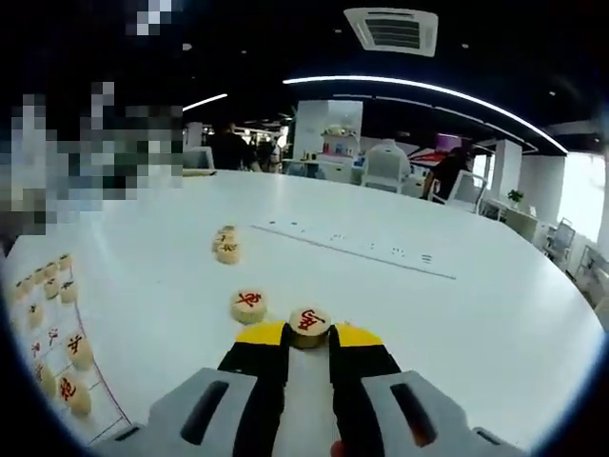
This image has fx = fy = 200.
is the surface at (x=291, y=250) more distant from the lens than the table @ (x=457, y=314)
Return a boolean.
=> true
